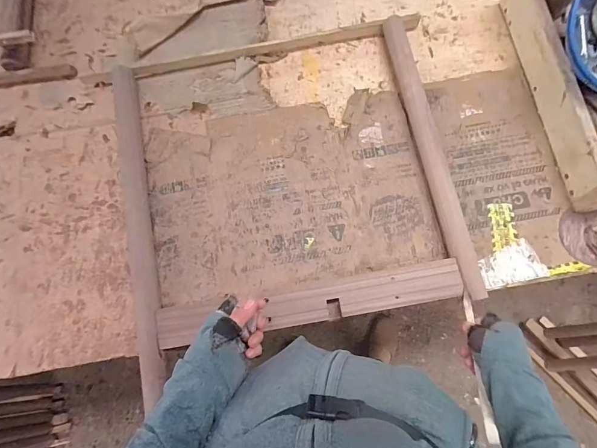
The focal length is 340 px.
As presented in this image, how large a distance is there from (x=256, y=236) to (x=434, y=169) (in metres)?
0.341

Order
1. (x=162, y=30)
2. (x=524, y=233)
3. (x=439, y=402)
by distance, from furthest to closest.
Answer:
(x=162, y=30), (x=524, y=233), (x=439, y=402)

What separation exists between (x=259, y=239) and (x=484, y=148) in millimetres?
466

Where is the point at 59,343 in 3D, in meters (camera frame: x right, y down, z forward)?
(-0.407, 0.208, 0.593)

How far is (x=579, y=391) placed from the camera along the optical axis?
3.831 feet

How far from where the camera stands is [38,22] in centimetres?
75.4

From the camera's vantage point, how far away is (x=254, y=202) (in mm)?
636

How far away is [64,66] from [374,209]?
0.681 m

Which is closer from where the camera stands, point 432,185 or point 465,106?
point 432,185

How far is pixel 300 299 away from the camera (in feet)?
1.871

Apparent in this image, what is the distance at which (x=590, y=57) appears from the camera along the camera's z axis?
22.63 inches

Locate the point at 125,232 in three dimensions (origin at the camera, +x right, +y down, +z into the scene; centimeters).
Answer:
(-30.6, 1.7, 61.6)

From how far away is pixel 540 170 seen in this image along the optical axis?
2.029 ft

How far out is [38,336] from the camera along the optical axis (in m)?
0.601

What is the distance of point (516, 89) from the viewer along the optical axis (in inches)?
26.14

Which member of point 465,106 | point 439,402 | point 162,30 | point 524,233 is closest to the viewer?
point 439,402

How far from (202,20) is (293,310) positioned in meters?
0.631

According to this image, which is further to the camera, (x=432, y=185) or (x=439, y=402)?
(x=432, y=185)

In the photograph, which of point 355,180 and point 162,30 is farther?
point 162,30

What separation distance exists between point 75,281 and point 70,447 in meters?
1.003

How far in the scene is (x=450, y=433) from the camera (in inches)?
13.27

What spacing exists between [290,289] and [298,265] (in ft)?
0.149

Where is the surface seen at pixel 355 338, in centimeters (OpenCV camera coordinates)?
(23.2, 46.4, 132.3)
